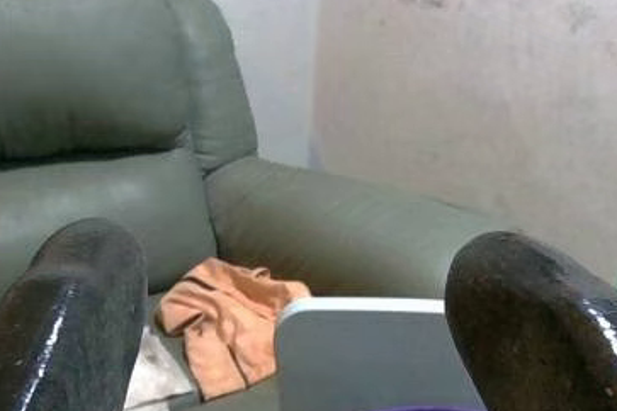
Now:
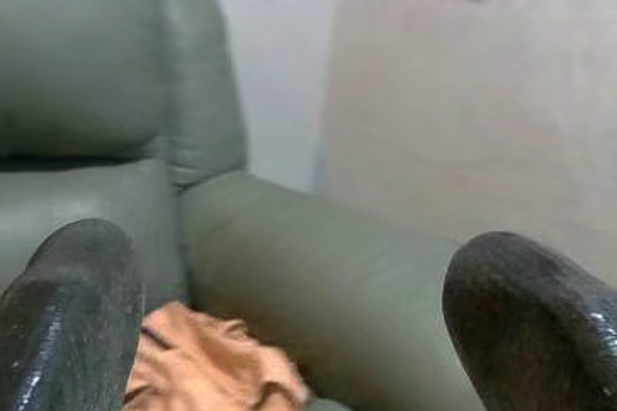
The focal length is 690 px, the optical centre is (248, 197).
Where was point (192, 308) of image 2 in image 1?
[227, 261]
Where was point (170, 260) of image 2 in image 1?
[204, 228]
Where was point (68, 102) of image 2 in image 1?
[118, 103]
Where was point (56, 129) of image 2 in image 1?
[110, 125]
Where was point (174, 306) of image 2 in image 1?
[212, 261]
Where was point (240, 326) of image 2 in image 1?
[265, 272]
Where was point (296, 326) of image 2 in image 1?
[312, 266]
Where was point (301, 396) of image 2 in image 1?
hidden
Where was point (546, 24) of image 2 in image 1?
[493, 22]
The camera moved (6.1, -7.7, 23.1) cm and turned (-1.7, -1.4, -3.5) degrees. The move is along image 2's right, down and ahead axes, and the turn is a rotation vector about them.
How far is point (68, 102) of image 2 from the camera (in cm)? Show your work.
In image 1: (118, 103)
Lens distortion: small
Without the rotation = (118, 103) rotated by (1.7, 1.4, 3.5) degrees = (141, 75)
Parallax in x = 141 − 68 = 73 px
Pixels from centre = 141 − 248 = -107 px
Depth = (focal length × move right − pixels from centre × move ahead) / parallax = (690 × 6.1 − (-107) × 23.1) / 73 = (4209 − (-2471.7)) / 73 = 6680.7 / 73 = 91.5 cm
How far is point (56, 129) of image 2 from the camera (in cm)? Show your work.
In image 1: (110, 125)
Lens distortion: small
Without the rotation = (110, 125) rotated by (1.7, 1.4, 3.5) degrees = (132, 97)
Parallax in x = 132 − 56 = 76 px
Pixels from centre = 132 − 248 = -116 px
Depth = (focal length × move right − pixels from centre × move ahead) / parallax = (690 × 6.1 − (-116) × 23.1) / 76 = (4209 − (-2679.6)) / 76 = 6888.6 / 76 = 90.6 cm
